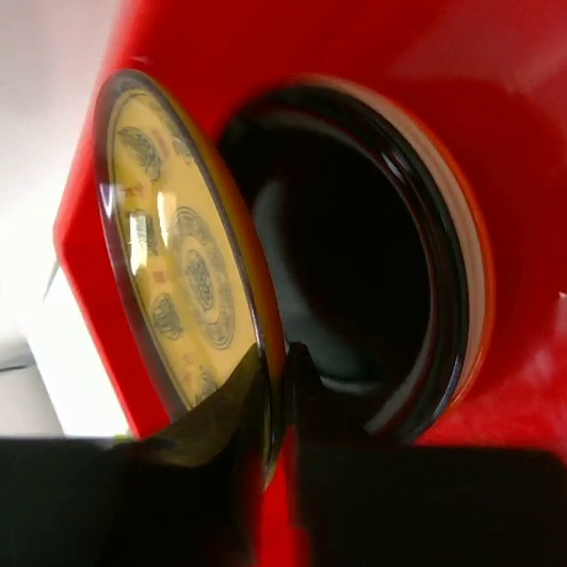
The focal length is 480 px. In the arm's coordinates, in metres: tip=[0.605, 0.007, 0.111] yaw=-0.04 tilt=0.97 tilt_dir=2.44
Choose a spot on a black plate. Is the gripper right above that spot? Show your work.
Black plate: at (386, 271)
Where the gripper would land: (377, 316)
Gap right in the picture ≈ 0.003 m
Gap up in the picture ≈ 0.018 m
Picture right, in the arm's axes = (cos(yaw), sin(yaw)) = (cos(-0.04), sin(-0.04)) = (0.999, -0.040)
Picture up, in the arm's axes = (-sin(yaw), cos(yaw)) = (0.040, 0.999)
Move = gap right · picture right + gap up · picture up = 0.003 · (0.999, -0.040) + 0.018 · (0.040, 0.999) = (0.004, 0.018) m
Target = tip + move = (0.605, 0.007) + (0.004, 0.018) = (0.609, 0.025) m
Distance to move = √(0.004² + 0.018²) = 0.018 m
Lined up (within 0.02 m)? 0.018 < 0.02, so yes
